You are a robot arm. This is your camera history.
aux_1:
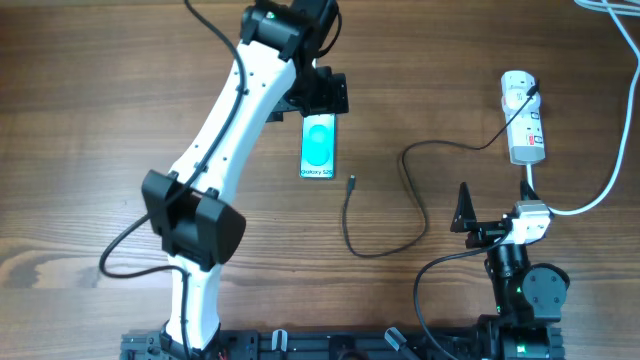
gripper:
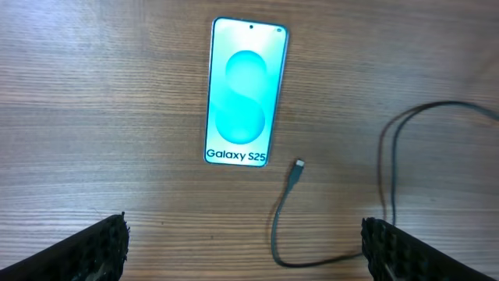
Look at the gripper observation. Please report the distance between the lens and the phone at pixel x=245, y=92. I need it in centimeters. 25.1
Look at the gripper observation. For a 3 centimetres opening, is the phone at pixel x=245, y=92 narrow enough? No
